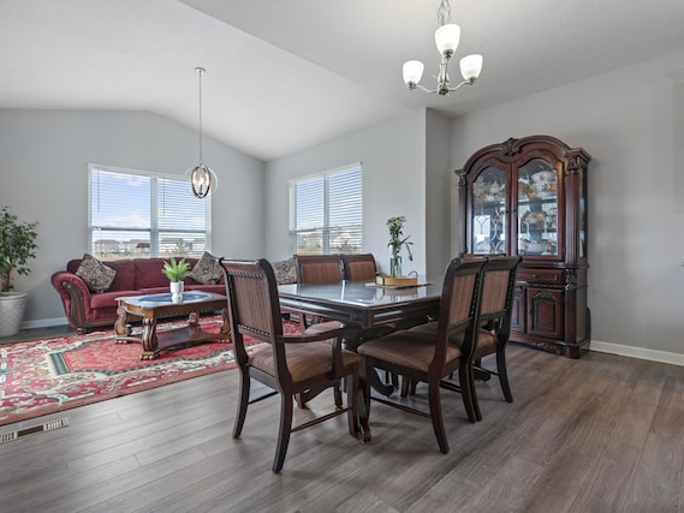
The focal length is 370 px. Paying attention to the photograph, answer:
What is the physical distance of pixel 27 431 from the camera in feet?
6.63

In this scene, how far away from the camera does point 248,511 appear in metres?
1.44

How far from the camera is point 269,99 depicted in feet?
16.3

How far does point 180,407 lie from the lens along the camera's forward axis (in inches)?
93.5

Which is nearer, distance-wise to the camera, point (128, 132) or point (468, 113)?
point (468, 113)

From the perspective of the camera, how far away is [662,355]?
3.42 meters

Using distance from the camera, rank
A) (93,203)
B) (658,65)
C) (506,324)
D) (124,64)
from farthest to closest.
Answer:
1. (93,203)
2. (124,64)
3. (658,65)
4. (506,324)

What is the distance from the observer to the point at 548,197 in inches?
147

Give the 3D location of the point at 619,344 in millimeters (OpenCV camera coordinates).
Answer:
(2658, 842, 3667)

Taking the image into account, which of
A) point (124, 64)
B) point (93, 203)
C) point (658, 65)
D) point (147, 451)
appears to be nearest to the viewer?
point (147, 451)

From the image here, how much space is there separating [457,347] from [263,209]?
5.76 m

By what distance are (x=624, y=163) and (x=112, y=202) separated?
21.1ft

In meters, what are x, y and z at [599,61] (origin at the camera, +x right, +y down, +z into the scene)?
(2.34, -1.77, 3.48)

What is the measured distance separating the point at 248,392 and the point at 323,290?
0.75 m

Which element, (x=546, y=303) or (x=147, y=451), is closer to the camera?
(x=147, y=451)

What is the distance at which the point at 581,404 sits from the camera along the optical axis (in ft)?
8.11

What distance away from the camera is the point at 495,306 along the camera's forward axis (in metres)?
2.32

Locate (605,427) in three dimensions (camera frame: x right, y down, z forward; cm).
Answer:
(148, 96, 215)

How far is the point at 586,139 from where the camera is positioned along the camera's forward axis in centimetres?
382

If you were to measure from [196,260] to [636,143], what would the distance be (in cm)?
580

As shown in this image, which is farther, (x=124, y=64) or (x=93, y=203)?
(x=93, y=203)

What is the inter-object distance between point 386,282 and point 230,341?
2151mm

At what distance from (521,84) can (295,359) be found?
3.74 meters
